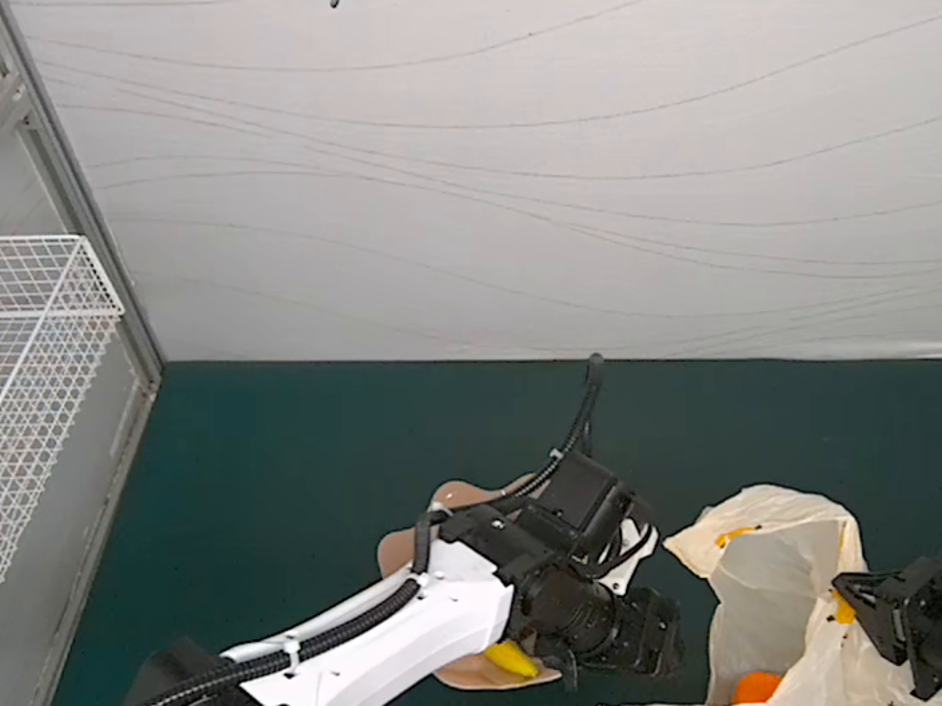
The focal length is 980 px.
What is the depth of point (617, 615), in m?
0.763
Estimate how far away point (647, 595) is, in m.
0.771
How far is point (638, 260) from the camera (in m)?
1.176
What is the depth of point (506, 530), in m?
0.648
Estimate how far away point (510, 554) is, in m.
0.625
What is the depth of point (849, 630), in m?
0.752
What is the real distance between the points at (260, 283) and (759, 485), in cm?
67.1
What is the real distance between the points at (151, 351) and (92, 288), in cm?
46.7
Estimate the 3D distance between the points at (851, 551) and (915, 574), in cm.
9.7
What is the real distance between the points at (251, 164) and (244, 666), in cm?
72.6
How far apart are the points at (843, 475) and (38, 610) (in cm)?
92.6
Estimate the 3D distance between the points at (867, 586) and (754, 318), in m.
0.518
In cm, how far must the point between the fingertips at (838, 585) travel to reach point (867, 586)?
2.8
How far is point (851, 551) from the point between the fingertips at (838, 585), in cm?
2.9
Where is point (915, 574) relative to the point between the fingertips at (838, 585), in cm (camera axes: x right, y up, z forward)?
3.1, 2.0, -9.2
